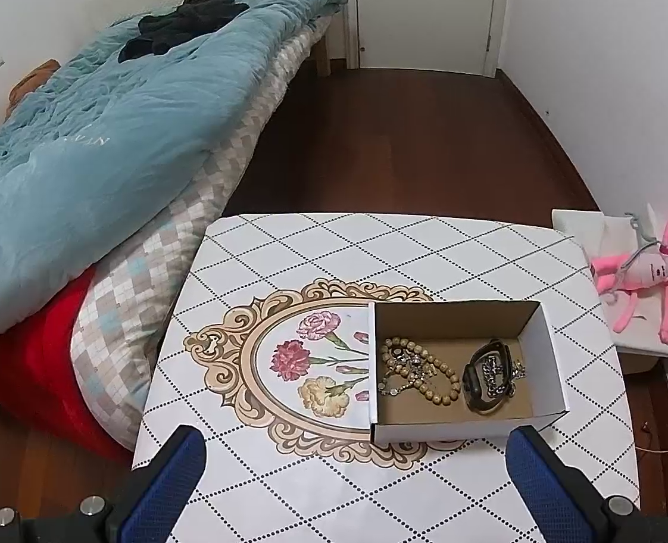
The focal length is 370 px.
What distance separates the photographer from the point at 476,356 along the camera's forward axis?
1.151 ft

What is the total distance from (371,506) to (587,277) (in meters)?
0.418

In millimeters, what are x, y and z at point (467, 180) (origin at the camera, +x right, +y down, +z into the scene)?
(496, -356, 1288)

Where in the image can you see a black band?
(476, 384)

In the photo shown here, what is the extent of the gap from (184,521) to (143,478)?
0.301 meters

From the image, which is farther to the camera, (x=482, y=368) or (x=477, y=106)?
(x=477, y=106)

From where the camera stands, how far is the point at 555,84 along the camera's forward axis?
4.178 ft

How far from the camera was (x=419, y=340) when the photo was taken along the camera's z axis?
15.30 inches

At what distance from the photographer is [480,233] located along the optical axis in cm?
49.0

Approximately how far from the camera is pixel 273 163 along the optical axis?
141.3 cm

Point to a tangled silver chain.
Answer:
[405, 359]

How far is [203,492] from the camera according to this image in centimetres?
30.0

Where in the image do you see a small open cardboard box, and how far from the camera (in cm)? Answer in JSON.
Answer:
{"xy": [547, 350], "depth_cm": 30.6}

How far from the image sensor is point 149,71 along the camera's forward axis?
0.970m

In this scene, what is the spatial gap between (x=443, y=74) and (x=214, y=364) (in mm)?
2276

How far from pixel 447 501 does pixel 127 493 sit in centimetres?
31.1

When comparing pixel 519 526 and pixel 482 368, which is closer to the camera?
pixel 519 526

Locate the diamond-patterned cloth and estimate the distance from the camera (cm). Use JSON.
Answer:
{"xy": [350, 541], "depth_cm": 26.5}

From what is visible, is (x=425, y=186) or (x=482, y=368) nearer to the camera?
(x=482, y=368)

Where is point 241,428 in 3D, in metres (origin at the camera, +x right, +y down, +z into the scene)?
(-0.098, 0.159, 0.343)

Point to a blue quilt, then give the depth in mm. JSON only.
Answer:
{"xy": [71, 154], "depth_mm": 415}

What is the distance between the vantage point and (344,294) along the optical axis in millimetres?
440
